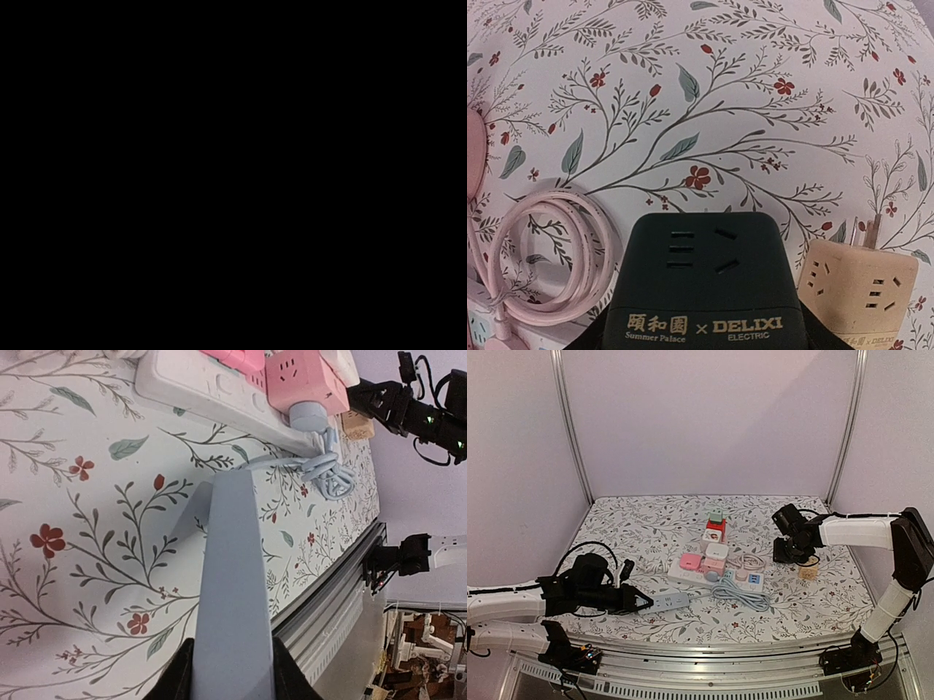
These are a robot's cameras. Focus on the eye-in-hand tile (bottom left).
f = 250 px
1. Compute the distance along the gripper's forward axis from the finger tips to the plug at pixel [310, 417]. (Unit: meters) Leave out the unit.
0.162
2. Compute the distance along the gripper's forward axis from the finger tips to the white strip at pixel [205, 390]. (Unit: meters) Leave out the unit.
0.118
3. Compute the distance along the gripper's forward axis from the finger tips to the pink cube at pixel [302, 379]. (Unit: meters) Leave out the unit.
0.163
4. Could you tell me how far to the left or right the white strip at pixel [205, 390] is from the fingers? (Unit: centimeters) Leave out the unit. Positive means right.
-1.9
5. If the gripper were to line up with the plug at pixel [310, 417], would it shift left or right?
right
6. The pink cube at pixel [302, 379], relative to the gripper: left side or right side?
right
